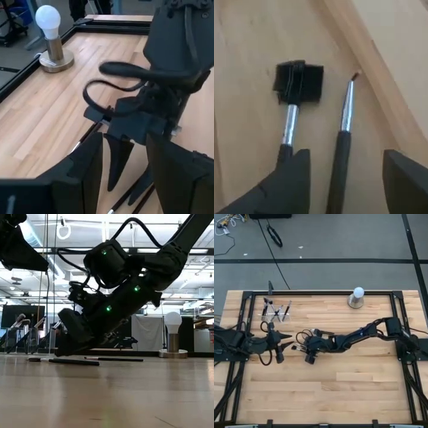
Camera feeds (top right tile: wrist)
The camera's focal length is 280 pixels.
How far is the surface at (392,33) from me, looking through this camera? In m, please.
Depth: 0.17 m.

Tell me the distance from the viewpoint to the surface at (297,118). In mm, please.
That's 133 mm.

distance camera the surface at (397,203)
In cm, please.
The depth is 9 cm.

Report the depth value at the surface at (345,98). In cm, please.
About 14 cm.

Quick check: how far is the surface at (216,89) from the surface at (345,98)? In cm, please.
Straight line: 7 cm.

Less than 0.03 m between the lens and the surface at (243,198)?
No

